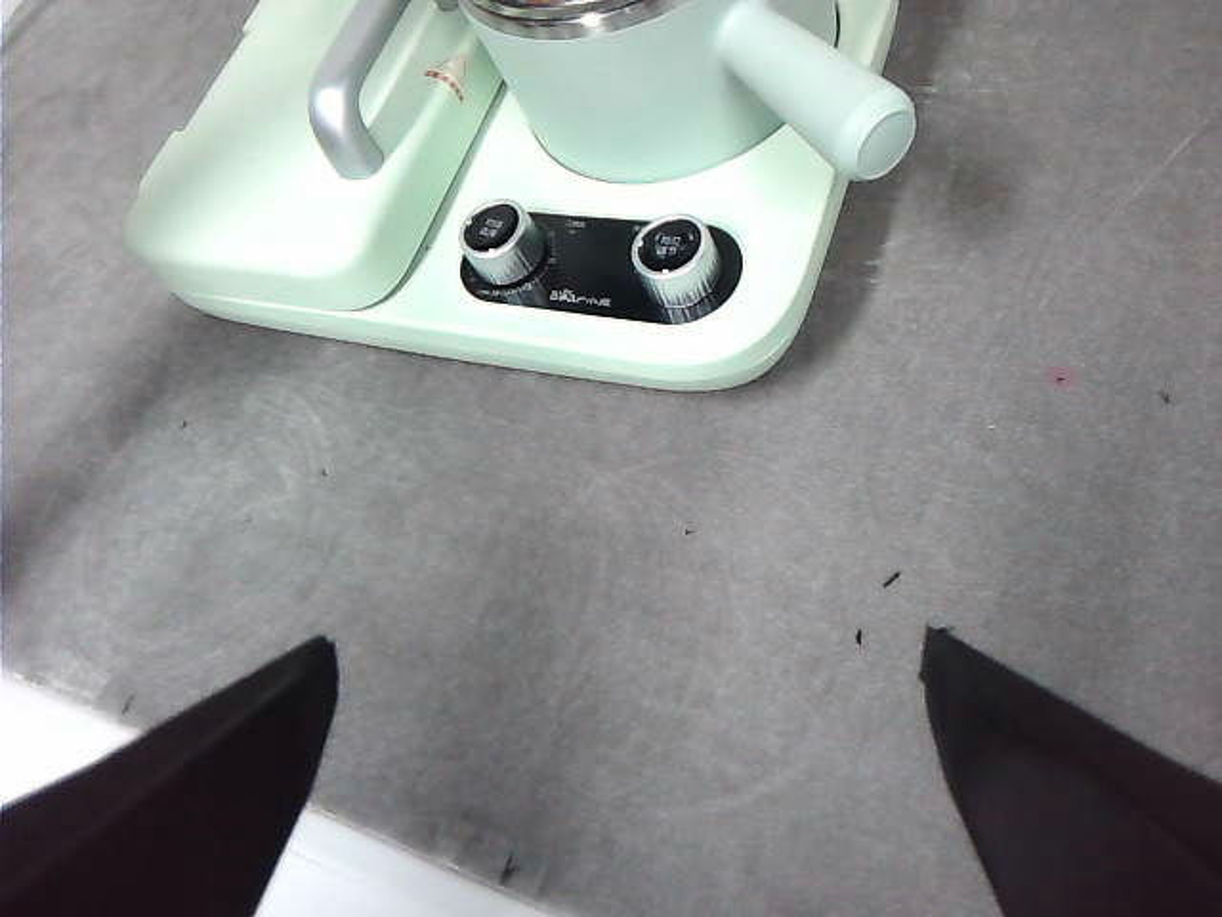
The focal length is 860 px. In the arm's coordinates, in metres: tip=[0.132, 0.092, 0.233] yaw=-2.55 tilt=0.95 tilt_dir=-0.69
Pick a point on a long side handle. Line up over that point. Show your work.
Long side handle: at (854, 115)
Spot straight below the gripper: (857, 840)
Error right in the picture ≈ 0.042 m
Error up in the picture ≈ 0.203 m
Picture right, in the arm's axes = (cos(yaw), sin(yaw)) = (cos(-2.55), sin(-2.55)) = (-0.830, -0.558)
Picture up, in the arm's axes = (-sin(yaw), cos(yaw)) = (0.558, -0.830)
Move = error right × picture right + error up × picture up = 0.042 × (-0.830, -0.558) + 0.203 × (0.558, -0.830) = (0.078, -0.192) m
Target = tip + move = (0.132, 0.092) + (0.078, -0.192) = (0.210, -0.100) m
Length of the move = √(0.078² + (-0.192)²) = 0.207 m
Already lined up (within 0.02 m)? 0.207 ≥ 0.02, so no
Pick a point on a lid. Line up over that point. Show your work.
Lid: at (249, 214)
Spot straight below the gripper: (857, 840)
Error right in the picture ≈ -0.238 m
Error up in the picture ≈ 0.270 m
Picture right, in the arm's axes = (cos(yaw), sin(yaw)) = (cos(-2.55), sin(-2.55)) = (-0.830, -0.558)
Picture up, in the arm's axes = (-sin(yaw), cos(yaw)) = (0.558, -0.830)
Move = error right × picture right + error up × picture up = -0.238 × (-0.830, -0.558) + 0.270 × (0.558, -0.830) = (0.348, -0.091) m
Target = tip + move = (0.132, 0.092) + (0.348, -0.091) = (0.480, 0.001) m
Length of the move = √(0.348² + (-0.091)²) = 0.360 m
Already lined up (within 0.02 m)? 0.360 ≥ 0.02, so no
